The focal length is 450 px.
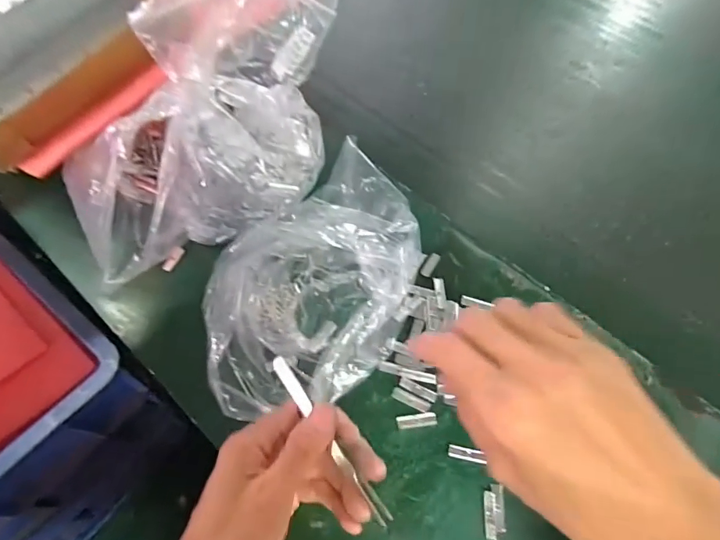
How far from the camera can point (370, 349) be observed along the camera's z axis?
1.206ft

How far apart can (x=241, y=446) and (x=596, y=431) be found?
19.5 cm

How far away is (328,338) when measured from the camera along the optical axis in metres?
0.38

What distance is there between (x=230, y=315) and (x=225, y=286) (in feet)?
0.08

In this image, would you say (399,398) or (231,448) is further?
(399,398)

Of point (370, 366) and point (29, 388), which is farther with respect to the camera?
point (29, 388)

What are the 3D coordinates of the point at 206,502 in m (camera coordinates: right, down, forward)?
(-0.087, 0.133, 0.254)

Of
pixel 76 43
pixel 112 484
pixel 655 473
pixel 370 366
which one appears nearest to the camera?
pixel 655 473

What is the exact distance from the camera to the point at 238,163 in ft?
1.17

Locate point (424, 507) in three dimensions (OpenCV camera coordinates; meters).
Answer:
(0.046, 0.172, 0.319)

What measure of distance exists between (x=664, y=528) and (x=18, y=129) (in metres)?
0.49

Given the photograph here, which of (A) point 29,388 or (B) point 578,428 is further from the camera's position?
(A) point 29,388

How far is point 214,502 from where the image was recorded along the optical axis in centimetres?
25.1

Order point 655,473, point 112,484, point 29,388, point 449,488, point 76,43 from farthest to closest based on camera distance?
1. point 112,484
2. point 29,388
3. point 76,43
4. point 449,488
5. point 655,473

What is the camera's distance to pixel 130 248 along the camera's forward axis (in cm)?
42.5

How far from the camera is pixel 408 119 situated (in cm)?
82.5

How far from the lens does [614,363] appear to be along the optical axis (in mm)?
205

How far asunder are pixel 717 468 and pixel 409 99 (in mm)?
681

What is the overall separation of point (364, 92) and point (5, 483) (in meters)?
0.72

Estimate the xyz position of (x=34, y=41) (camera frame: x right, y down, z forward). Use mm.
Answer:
(-297, -207, 428)

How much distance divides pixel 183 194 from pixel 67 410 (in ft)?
0.96

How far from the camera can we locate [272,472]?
25.6 cm

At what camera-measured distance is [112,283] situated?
0.41 meters
